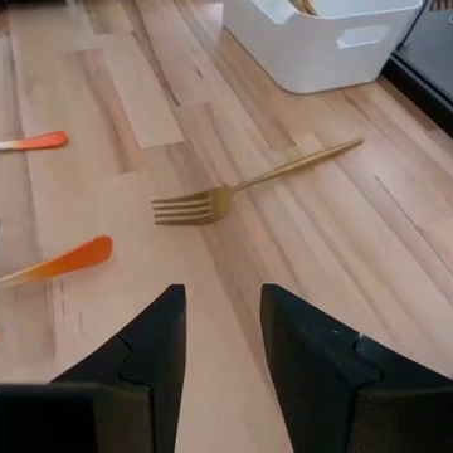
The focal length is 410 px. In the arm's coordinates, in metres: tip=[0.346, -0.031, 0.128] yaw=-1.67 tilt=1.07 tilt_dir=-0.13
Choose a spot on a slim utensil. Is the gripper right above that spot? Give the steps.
Slim utensil: pixel (198, 208)
Where the gripper would land: (196, 436)
Gap right in the picture: about 0.001 m
Gap up in the picture: about 0.153 m
Picture right, in the arm's axes = (cos(yaw), sin(yaw)) = (cos(-1.67), sin(-1.67)) = (-0.099, -0.995)
Picture up, in the arm's axes = (-sin(yaw), cos(yaw)) = (0.995, -0.099)
Move = gap right * picture right + gap up * picture up = 0.001 * (-0.099, -0.995) + 0.153 * (0.995, -0.099) = (0.152, -0.016) m
Goal = tip + move = (0.346, -0.031) + (0.152, -0.016) = (0.498, -0.047) m
Distance to move = sqrt(0.152^2 + (-0.016)^2) = 0.153 m
Lined up (within 0.02 m)? 0.153 >= 0.02, so no
